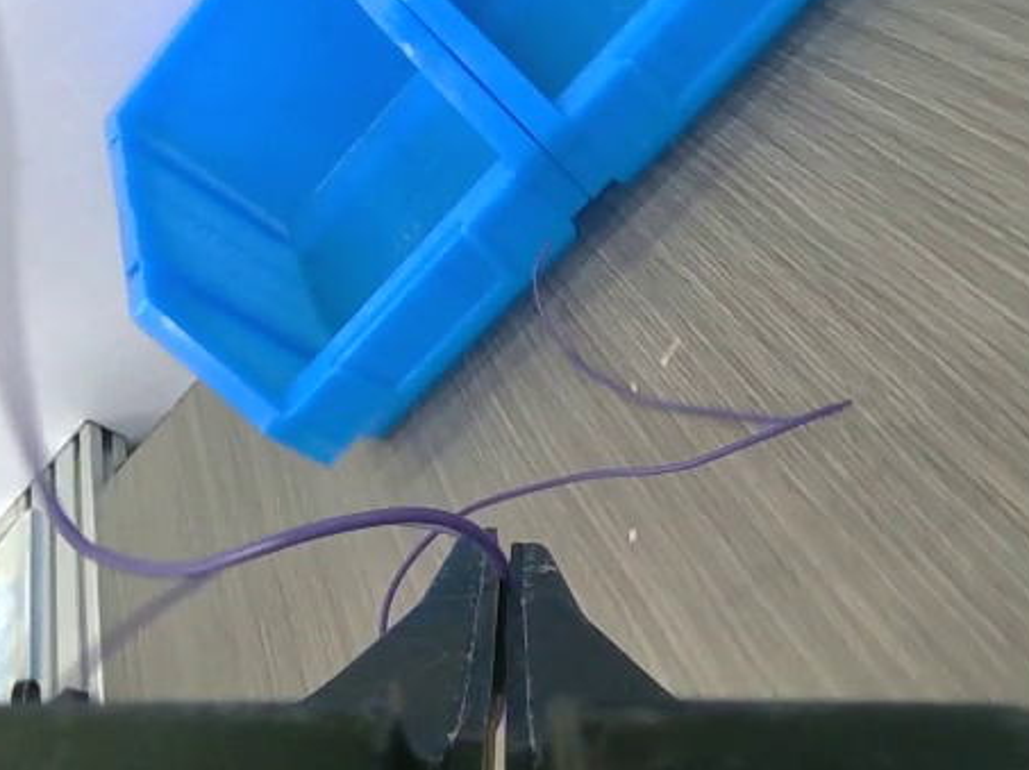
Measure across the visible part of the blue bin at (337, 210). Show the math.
Actual size ≈ 14.7 cm
Edge pixels: (161, 342), (448, 50)
Size in the image = √((448 - 161)² + (342 - 50)²) = 409 px
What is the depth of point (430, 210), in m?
0.436
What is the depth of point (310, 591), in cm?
38.3
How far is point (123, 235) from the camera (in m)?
0.370
